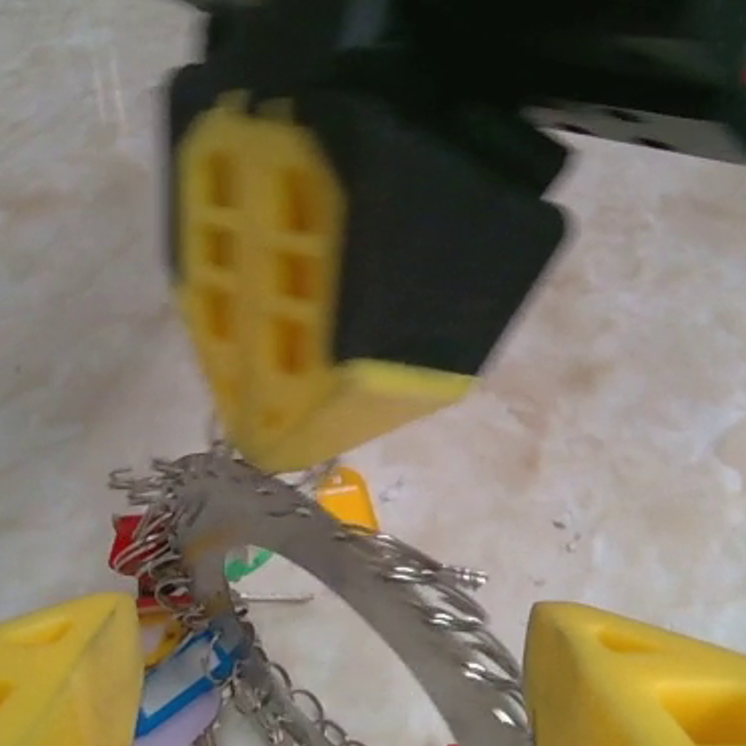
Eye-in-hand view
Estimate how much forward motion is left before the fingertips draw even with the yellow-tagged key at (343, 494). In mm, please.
Close to 205 mm.
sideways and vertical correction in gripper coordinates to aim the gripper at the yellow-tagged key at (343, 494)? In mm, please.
It's 5 mm right and 130 mm down.
